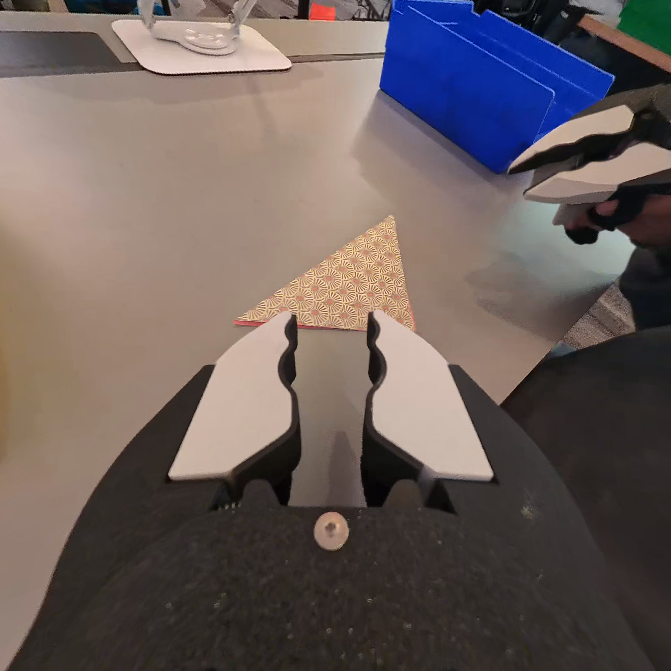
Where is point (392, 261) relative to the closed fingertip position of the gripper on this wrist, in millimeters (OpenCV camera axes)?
(59, -64, 141)

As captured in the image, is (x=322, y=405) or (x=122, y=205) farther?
(x=122, y=205)

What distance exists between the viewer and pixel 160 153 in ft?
0.978

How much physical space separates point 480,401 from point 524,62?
0.678 m

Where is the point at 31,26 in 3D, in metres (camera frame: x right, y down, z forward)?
(-0.401, -0.407, 0.371)

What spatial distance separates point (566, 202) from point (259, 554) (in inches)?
11.43

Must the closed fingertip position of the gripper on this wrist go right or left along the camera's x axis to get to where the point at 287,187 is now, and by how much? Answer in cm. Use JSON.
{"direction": "left", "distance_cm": 5.2}

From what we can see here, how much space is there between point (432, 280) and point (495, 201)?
0.643 feet

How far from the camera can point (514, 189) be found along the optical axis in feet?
1.326

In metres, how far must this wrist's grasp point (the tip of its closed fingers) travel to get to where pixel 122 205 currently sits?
0.246

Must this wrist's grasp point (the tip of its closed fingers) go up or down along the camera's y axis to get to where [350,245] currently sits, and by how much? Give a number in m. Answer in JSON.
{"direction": "up", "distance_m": 0.081}

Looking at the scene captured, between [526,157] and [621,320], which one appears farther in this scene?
[621,320]

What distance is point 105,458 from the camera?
0.162 meters

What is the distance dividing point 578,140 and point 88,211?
0.407m

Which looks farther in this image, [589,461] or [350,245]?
[350,245]

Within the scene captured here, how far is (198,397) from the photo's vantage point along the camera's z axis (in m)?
0.080

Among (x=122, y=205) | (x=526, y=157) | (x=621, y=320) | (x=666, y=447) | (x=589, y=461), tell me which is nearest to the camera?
(x=666, y=447)

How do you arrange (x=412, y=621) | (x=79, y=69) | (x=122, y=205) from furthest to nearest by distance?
(x=79, y=69) → (x=122, y=205) → (x=412, y=621)

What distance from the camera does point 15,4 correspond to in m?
1.235

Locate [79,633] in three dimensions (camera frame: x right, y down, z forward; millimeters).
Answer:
(-35, 41, 39)

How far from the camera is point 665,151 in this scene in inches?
7.87

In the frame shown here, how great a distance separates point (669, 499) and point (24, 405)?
372 millimetres

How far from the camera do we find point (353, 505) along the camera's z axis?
17.3 cm

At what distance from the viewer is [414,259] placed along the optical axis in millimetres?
293

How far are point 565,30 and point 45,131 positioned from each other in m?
2.175

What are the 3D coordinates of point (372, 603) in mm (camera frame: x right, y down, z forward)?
(5, 39, 41)

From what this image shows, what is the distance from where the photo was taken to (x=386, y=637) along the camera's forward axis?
0.038 meters
